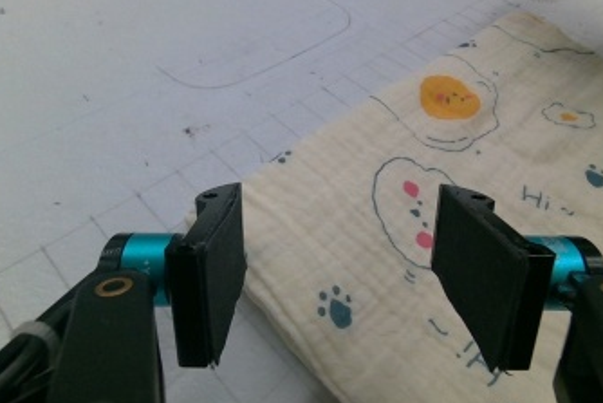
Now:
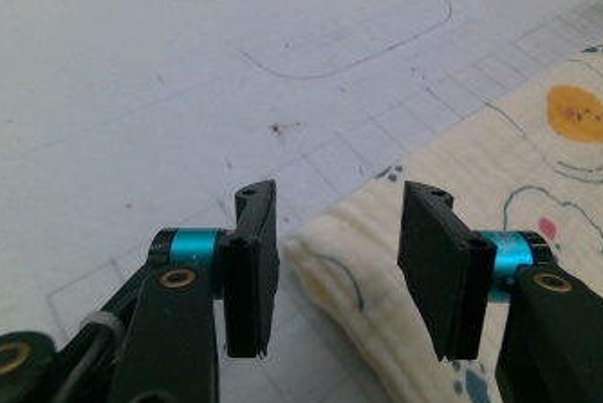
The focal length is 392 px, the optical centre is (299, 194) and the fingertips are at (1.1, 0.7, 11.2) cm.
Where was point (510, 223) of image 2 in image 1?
[378, 187]
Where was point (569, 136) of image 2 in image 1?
[438, 116]
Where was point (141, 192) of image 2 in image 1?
[68, 191]
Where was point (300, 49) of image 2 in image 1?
[212, 64]
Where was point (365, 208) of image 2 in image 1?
[256, 185]
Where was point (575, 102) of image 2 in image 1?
[444, 88]
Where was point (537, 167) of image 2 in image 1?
[406, 142]
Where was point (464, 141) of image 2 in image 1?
[345, 126]
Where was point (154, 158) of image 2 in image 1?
[80, 163]
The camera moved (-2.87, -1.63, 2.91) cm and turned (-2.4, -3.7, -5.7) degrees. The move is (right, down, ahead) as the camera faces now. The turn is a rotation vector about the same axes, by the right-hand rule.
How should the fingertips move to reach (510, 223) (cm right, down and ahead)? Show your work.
Same point in image 1: (378, 187)
Lens distortion: small
Without the rotation = (378, 187) rotated by (2.4, 3.7, 5.7) degrees = (406, 180)
Disparity in x = 406 − 510 = -104 px
Pixels from centre = 406 − 299 = 107 px
Depth = (focal length × move right − pixels from centre × move ahead) ÷ disparity = (392 × (-2.87) − 107 × 2.91) ÷ (-104) = (-1125.04 − 311.37) ÷ (-104) = -1436.41 ÷ (-104) = 13.8 cm
Right of the camera = (x − centre x) × depth ÷ focal length = (510 − 299) × 13.8 ÷ 392 = 7.4 cm
Down from the camera = (y − centre y) × depth ÷ focal length = (223 − 194) × 13.8 ÷ 392 = 1.0 cm
Offset = (right, down, depth) − fingertips = (7.4, 1.0, 13.8) − (1.1, 0.7, 11.2) = (6.3, 0.3, 2.6) cm
Is that point where the fingertips would close? no
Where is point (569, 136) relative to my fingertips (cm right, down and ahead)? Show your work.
Same point in image 1: (438, 116)
Lens distortion: small
Without the rotation = (438, 116) rotated by (2.4, 3.7, 5.7) degrees = (477, 113)
Disparity in x = 477 − 569 = -92 px
Pixels from centre = 477 − 299 = 178 px
Depth = (focal length × move right − pixels from centre × move ahead) ÷ disparity = (392 × (-2.87) − 178 × 2.91) ÷ (-92) = (-1125.04 − 517.98) ÷ (-92) = -1643.02 ÷ (-92) = 17.9 cm
Right of the camera ≈ 12.5 cm
Down from the camera ≈ -2.7 cm
Offset = (right, down, depth) − fingertips = (12.5, -2.7, 17.9) − (1.1, 0.7, 11.2) = (11.4, -3.4, 6.7) cm
Is that point where the fingertips would close? no
